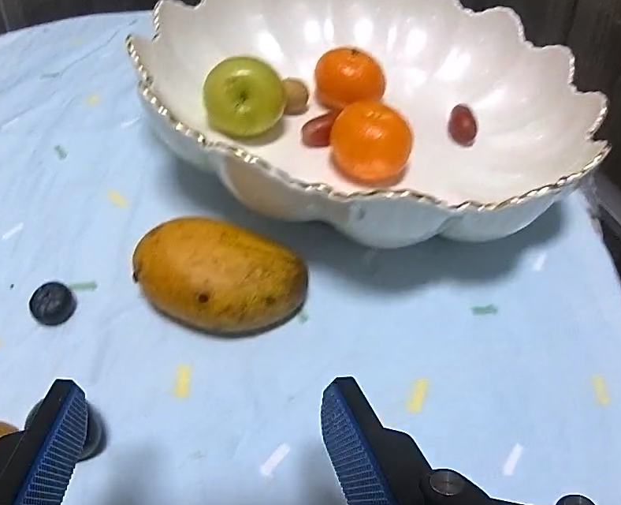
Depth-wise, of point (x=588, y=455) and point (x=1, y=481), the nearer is point (x=1, y=481).
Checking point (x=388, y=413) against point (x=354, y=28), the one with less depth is point (x=388, y=413).
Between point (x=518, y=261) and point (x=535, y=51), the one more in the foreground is point (x=518, y=261).
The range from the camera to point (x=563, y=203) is 27.5 cm.
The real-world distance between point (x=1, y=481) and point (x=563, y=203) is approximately 30.7 cm.
